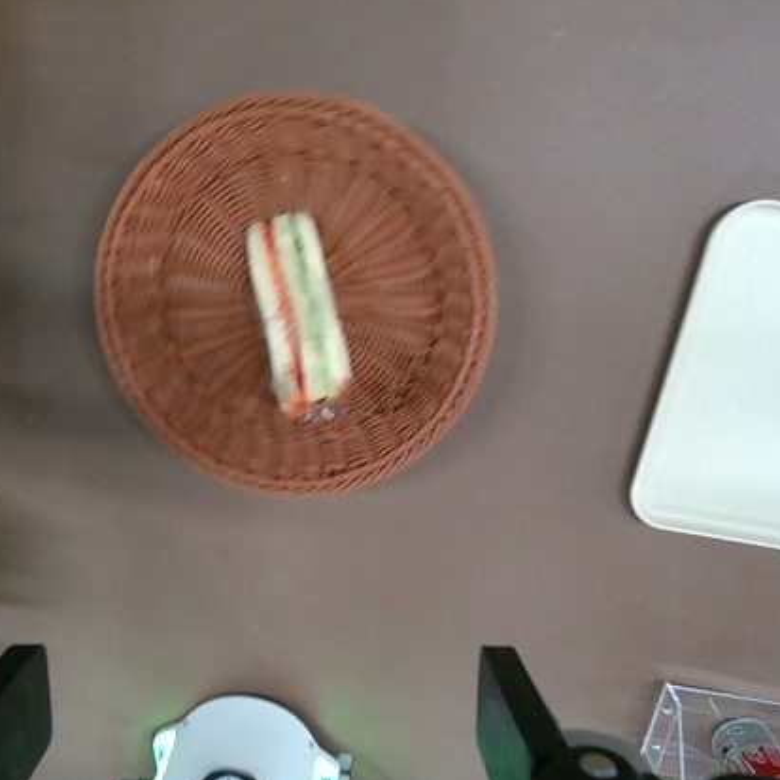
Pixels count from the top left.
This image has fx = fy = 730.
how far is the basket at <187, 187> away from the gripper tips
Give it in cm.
45.0 centimeters
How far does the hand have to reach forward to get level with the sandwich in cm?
35.0 centimeters
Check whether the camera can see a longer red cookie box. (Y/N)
N
